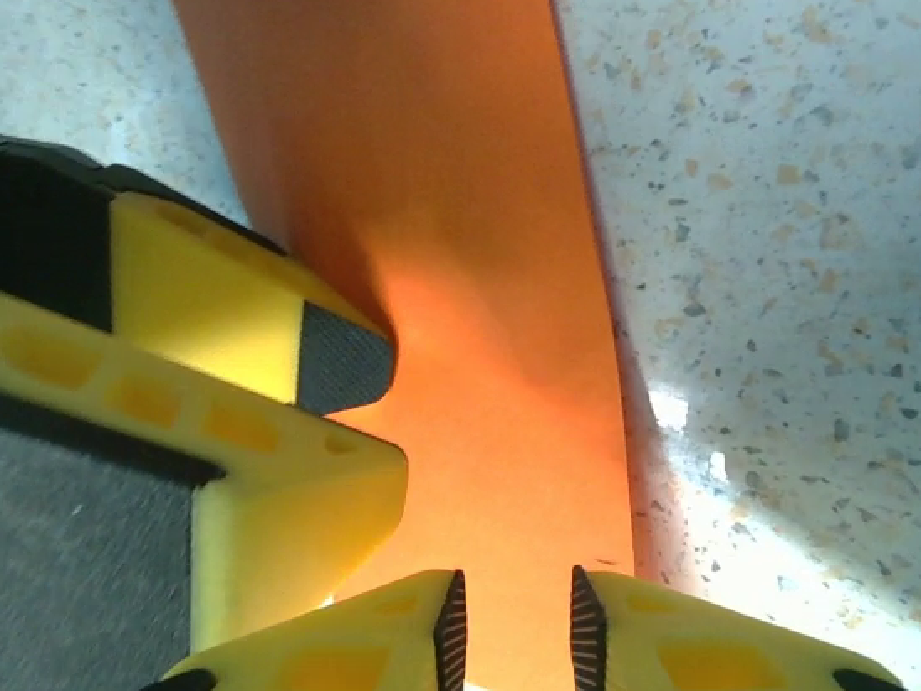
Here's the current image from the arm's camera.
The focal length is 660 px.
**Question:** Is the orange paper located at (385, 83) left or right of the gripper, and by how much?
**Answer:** 1.0 inches left

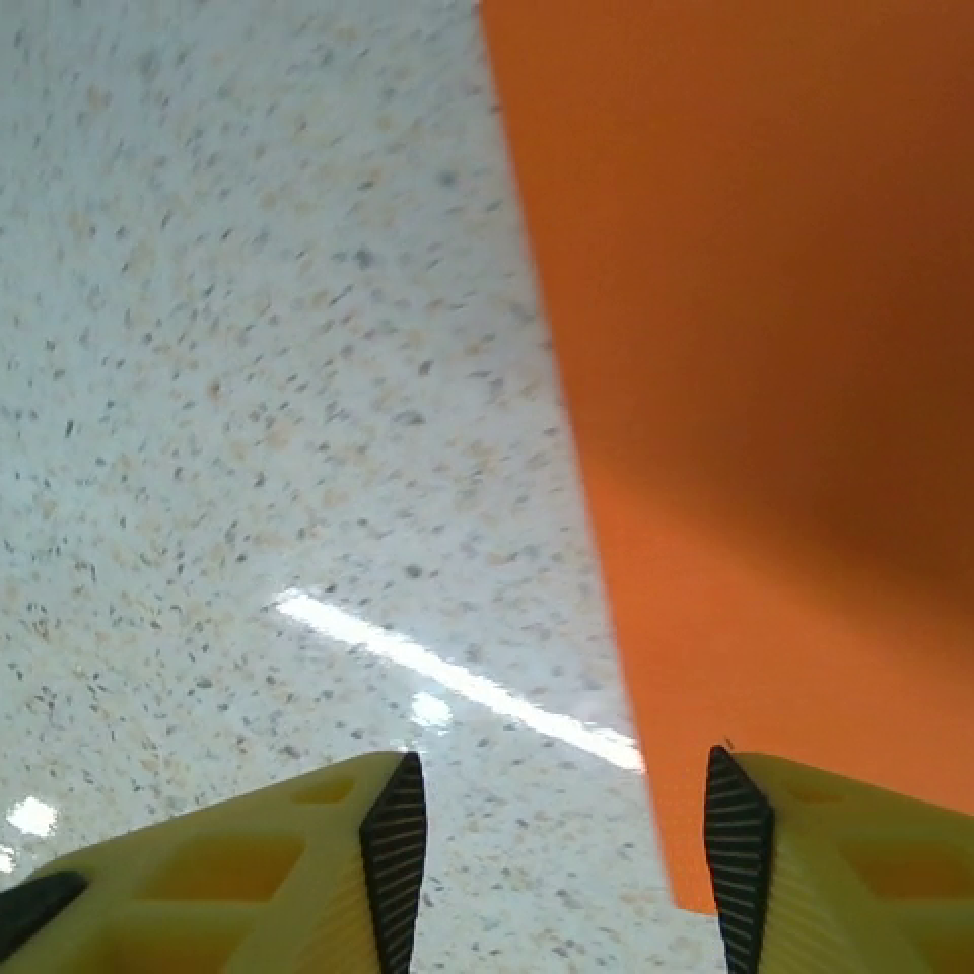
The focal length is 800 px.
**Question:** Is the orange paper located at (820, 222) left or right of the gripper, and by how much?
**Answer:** 1.8 inches right

